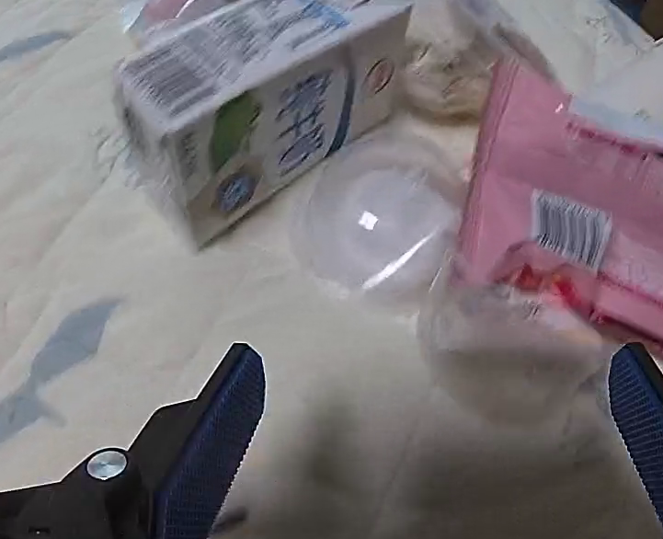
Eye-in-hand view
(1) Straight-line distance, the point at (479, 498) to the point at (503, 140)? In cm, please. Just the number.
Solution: 11.5
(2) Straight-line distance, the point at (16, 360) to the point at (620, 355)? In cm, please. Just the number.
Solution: 19.2
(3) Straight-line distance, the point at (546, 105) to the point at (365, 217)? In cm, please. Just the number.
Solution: 8.2
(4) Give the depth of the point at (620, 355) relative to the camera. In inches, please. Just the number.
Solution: 4.1
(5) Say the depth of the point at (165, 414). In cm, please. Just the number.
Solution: 9.7
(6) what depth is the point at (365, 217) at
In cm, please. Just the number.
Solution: 21.9
